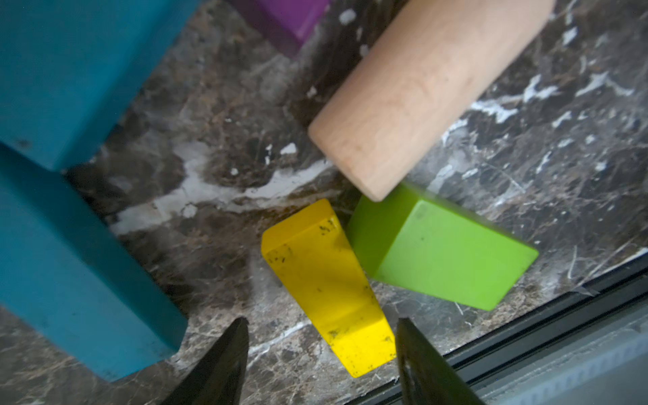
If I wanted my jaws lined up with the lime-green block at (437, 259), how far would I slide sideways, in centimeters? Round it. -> Right 4 cm
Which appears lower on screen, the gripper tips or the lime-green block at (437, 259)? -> The gripper tips
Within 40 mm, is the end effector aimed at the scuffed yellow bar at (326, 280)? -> Yes
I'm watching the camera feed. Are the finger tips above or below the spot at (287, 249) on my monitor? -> Below
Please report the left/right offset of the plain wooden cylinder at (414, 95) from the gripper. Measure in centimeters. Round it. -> Right 2 cm
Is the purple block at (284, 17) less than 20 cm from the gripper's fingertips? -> Yes
